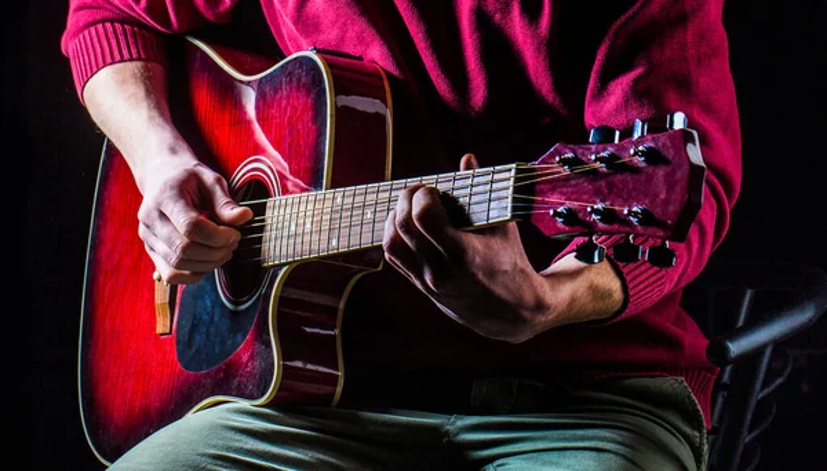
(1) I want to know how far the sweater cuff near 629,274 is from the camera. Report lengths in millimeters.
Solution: 1126 mm.
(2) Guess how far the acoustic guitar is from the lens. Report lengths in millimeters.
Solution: 1187 mm.
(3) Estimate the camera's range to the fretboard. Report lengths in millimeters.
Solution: 1137 mm.
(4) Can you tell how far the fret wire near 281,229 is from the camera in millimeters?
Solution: 1224 mm.
